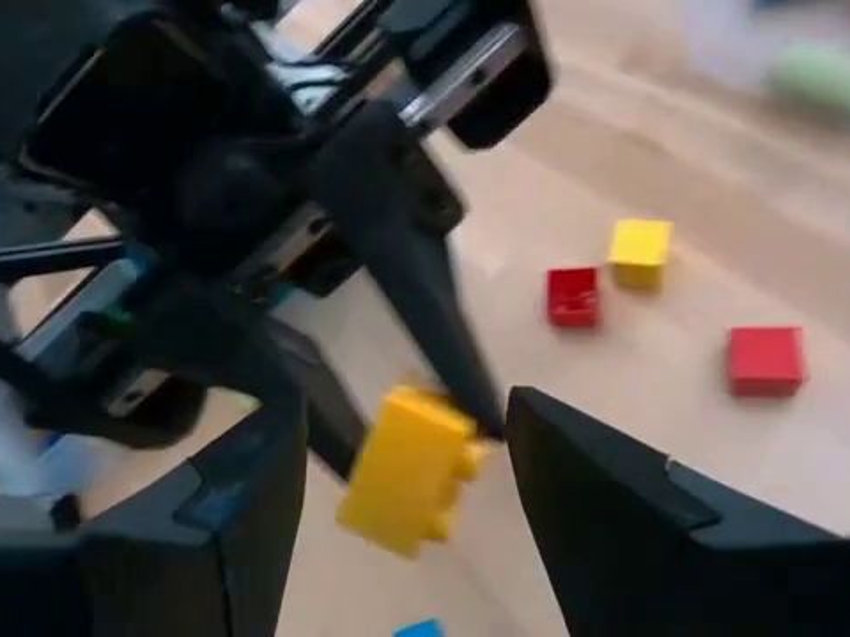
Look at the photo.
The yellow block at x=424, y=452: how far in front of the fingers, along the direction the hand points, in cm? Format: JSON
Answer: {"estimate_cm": 1.0}
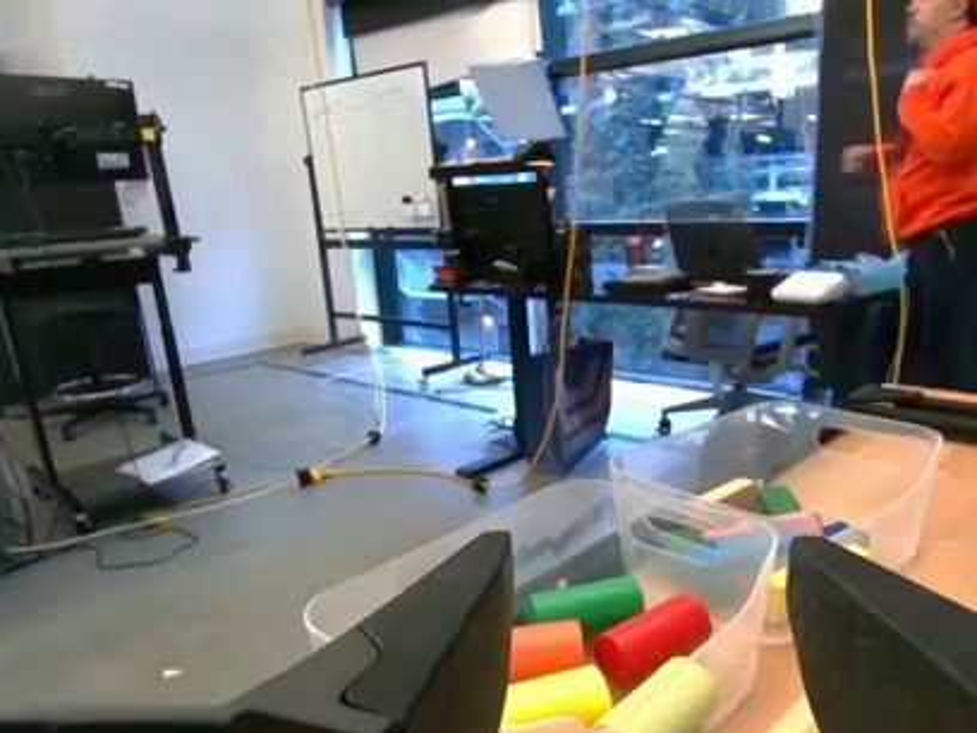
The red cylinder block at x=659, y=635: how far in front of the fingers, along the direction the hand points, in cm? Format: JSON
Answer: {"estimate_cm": 23.3}
